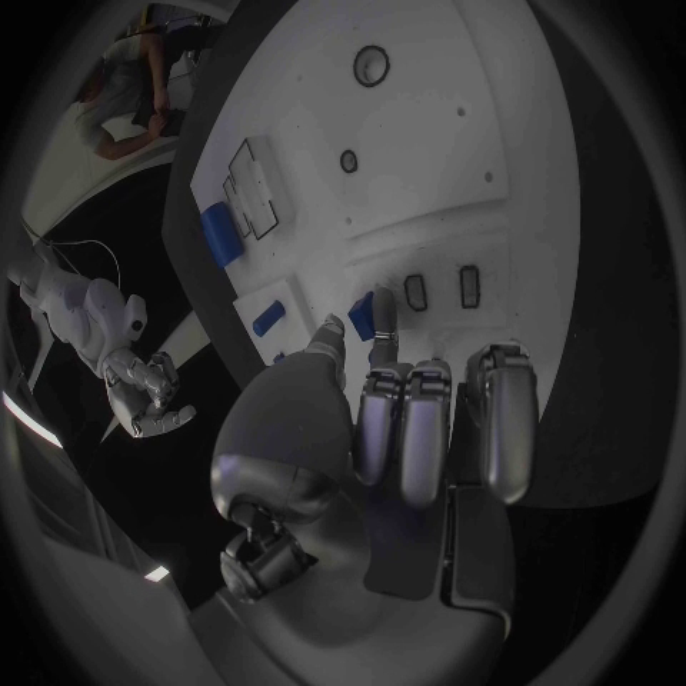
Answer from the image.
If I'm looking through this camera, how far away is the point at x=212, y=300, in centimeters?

Depth: 36.8 centimeters.

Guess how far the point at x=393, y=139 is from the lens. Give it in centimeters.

It's about 8.5 centimeters away.

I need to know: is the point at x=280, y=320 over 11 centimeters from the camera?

yes

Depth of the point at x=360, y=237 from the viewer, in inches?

It's about 5.4 inches away.

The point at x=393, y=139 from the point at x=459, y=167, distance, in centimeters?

Close to 3.8 centimeters.

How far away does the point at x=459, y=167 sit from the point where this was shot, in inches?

Maybe 3.0 inches.

